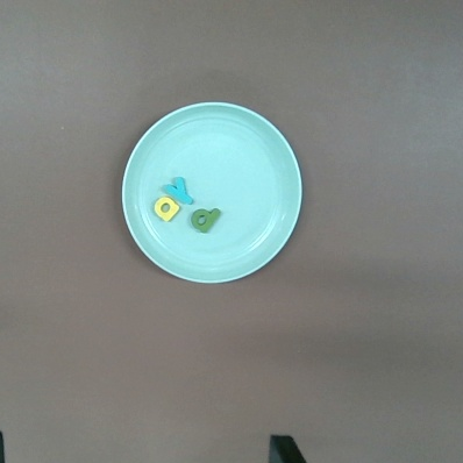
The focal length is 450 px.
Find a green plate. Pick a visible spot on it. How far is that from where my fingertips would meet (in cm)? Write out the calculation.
Where the fingertips would meet: at (140, 444), depth ~ 16.4 cm
Green plate: at (254, 158), depth ~ 50.3 cm
Forward = object depth - fingertip depth = 50.3 - 16.4 = 33.9 cm
Right of the fingertips ~ 10.4 cm
Down from the fingertips ~ -19.7 cm
Total distance = sqrt(forward**2 + right**2 + down**2) = sqrt(33.9**2 + 10.4**2 + (-19.7)**2) = 40.6 cm
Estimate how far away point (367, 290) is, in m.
0.548
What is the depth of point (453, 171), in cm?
50.6
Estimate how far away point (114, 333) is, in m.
0.577
